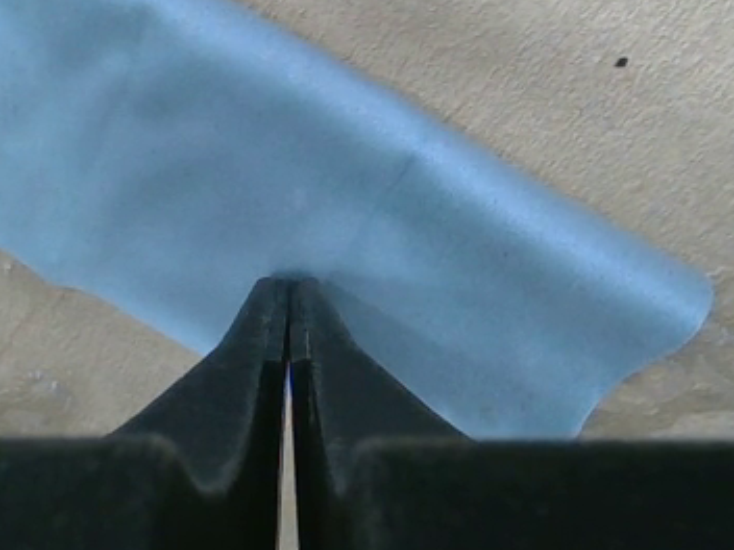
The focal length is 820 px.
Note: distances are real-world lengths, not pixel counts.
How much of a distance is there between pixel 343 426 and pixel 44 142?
93 millimetres

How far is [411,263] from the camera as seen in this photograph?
5.67 inches

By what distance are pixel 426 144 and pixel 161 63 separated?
0.152 feet

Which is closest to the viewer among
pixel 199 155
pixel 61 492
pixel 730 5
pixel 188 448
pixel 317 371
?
pixel 61 492

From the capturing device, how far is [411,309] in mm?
148

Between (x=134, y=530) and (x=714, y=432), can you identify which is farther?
(x=714, y=432)

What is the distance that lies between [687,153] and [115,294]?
10.7cm

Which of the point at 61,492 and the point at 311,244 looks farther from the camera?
the point at 311,244

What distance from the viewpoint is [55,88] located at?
14.0 centimetres

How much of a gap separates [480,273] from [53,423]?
10.3cm

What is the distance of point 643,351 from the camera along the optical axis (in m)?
0.144

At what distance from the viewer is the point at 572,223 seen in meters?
0.136

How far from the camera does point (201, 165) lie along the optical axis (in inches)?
5.61

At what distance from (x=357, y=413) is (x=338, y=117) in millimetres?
61

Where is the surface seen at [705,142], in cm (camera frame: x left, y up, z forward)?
(-5.2, 2.1, 12.9)

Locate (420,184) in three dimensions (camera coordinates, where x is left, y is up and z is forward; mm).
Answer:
(-9, 15, 136)

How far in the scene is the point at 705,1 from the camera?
4.71 inches

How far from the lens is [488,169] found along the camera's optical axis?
0.135 metres

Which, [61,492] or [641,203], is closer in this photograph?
[61,492]

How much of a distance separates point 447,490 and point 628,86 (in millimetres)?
107

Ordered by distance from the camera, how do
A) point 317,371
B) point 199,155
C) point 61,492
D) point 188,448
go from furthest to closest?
1. point 199,155
2. point 317,371
3. point 188,448
4. point 61,492

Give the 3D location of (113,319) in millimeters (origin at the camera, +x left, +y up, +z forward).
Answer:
(52, -9, 164)

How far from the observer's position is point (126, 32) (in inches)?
5.17
